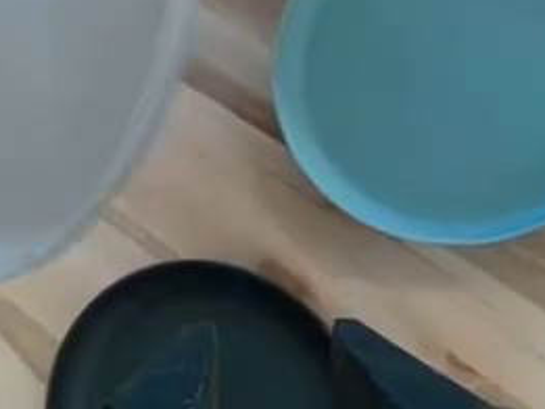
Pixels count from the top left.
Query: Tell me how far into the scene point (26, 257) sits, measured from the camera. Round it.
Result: Estimated at 0.20 meters.
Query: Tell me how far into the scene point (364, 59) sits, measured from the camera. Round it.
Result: Estimated at 0.38 meters.
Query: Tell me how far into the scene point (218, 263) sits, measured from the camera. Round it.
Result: Estimated at 0.37 meters.
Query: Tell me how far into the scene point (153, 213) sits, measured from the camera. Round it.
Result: Estimated at 0.41 meters.
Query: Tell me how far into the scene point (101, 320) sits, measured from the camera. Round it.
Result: Estimated at 0.39 meters.
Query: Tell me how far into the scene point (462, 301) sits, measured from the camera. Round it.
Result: Estimated at 0.36 meters.
